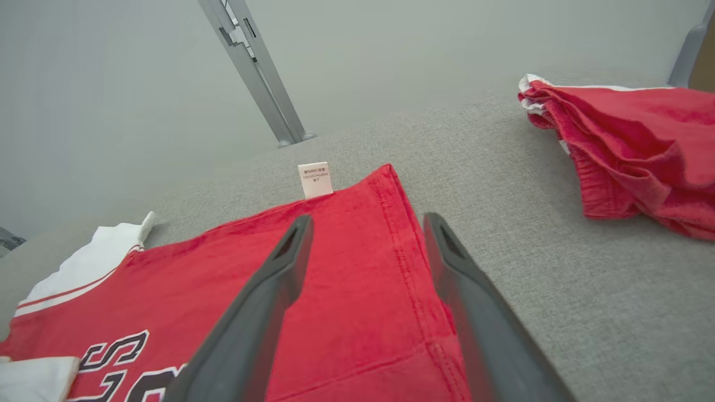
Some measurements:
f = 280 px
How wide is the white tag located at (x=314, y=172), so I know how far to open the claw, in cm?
Around 2.7 cm, I'd say.
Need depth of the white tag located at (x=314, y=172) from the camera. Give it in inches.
It's 9.9 in away.
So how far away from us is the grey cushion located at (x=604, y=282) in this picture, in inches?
Estimated at 6.1 in.
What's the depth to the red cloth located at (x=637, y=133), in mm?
Looks like 146 mm.
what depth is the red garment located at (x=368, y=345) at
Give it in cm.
Depth: 16.3 cm.
